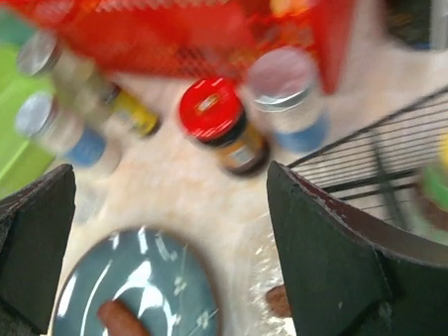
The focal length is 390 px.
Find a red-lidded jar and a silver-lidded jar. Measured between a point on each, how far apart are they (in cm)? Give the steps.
Red-lidded jar: pixel (212, 111), depth ≈ 36.6 cm
Silver-lidded jar: pixel (282, 80), depth ≈ 33.0 cm
Gap across the image ≈ 6.2 cm
Depth gap = 36.6 − 33.0 = 3.6 cm
Total distance = √(gap across the image² + depth gap²) = √(6.2² + 3.6²) = 7.2 cm
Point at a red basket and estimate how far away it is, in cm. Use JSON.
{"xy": [198, 19], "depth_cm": 38.0}
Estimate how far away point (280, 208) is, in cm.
13.0
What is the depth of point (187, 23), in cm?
39.7
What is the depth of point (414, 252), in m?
0.071
